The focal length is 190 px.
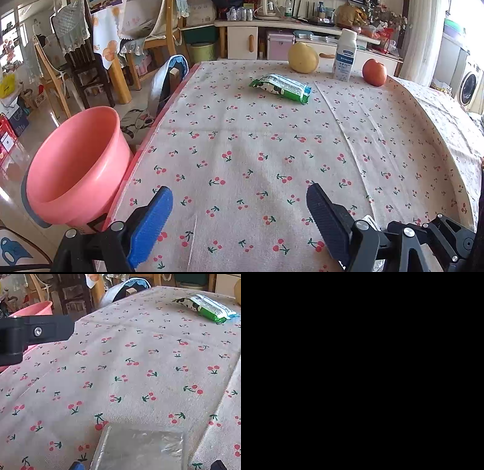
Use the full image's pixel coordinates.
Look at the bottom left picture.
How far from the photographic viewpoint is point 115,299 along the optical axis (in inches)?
22.07

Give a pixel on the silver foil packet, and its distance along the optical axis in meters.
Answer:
[139,467], 0.105 meters

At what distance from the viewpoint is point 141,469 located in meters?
0.104

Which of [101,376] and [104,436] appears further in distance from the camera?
[101,376]

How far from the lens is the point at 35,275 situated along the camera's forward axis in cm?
154.6

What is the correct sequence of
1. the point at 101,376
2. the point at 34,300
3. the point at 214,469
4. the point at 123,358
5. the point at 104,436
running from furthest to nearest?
1. the point at 34,300
2. the point at 123,358
3. the point at 101,376
4. the point at 104,436
5. the point at 214,469

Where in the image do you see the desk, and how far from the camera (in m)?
(240, 395), 0.150 m

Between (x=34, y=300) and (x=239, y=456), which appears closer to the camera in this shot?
(x=239, y=456)

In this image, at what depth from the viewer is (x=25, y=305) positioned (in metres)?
3.212

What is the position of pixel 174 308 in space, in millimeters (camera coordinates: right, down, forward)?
(100, -128, 350)

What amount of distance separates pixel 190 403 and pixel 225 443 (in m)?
0.048

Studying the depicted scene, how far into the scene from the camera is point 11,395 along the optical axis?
216mm

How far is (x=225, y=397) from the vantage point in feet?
0.495

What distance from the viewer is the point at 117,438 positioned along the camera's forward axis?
0.426 feet

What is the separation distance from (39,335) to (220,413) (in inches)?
5.71

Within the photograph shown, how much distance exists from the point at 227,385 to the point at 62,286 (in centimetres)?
174.5

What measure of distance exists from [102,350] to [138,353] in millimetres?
51

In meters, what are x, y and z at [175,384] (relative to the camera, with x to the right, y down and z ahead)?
(0.052, 0.011, 0.174)

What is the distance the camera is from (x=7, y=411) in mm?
193
